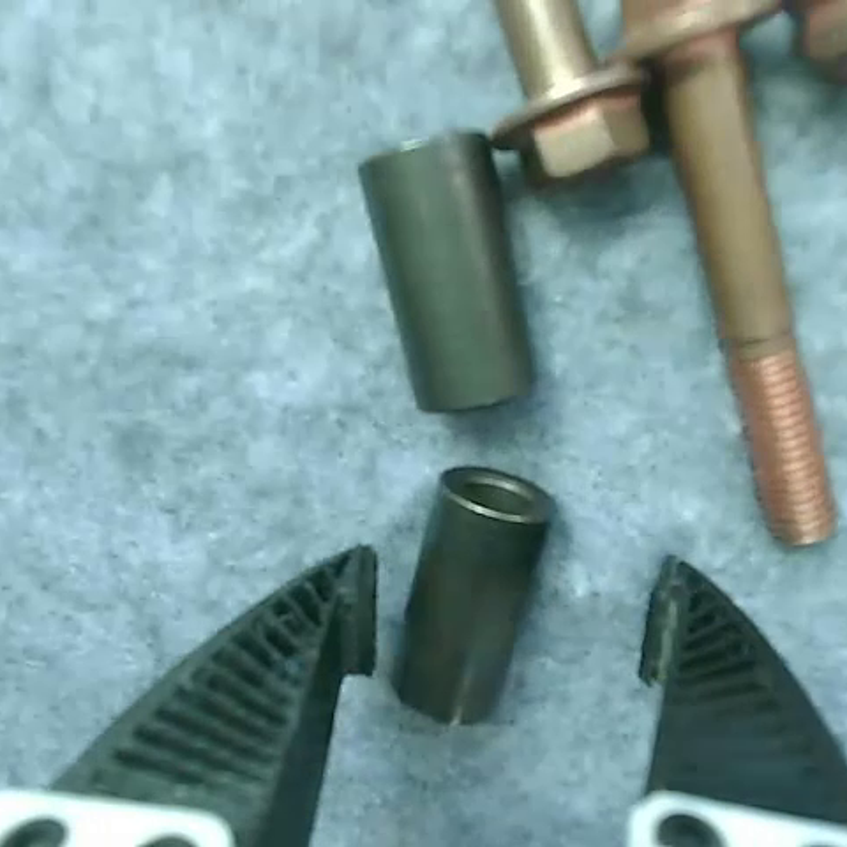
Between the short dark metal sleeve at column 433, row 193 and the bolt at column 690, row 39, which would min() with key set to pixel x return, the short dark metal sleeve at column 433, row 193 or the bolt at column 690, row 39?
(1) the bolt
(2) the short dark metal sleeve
(2) the short dark metal sleeve
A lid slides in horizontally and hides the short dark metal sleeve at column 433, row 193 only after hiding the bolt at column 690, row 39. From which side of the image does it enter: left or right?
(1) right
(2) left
(1) right
